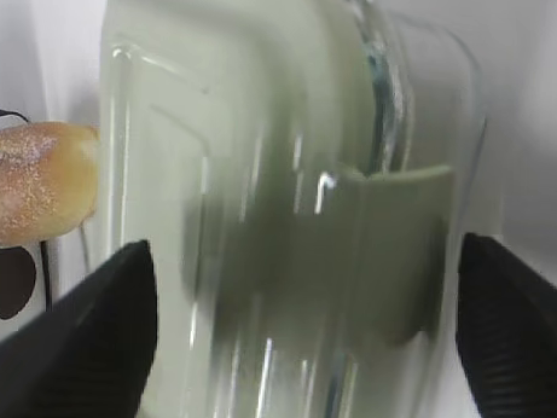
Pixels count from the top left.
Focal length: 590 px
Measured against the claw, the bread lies left.
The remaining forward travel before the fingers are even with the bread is 173 mm.
